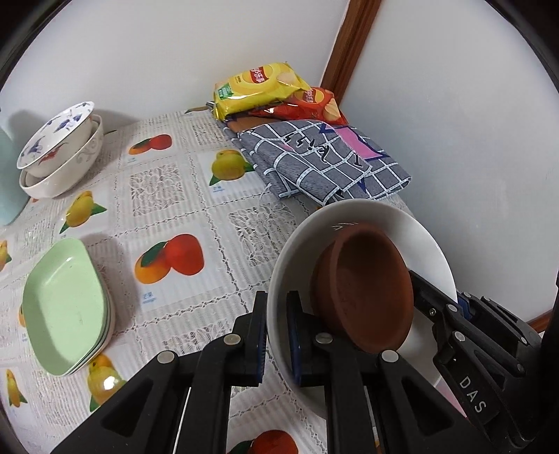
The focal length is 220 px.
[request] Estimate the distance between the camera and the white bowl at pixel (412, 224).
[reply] 118 millimeters.
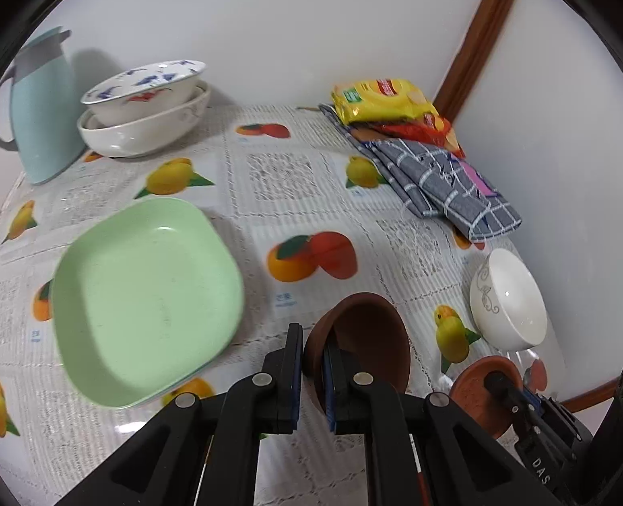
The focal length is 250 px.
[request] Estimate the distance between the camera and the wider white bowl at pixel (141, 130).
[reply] 200 millimeters.
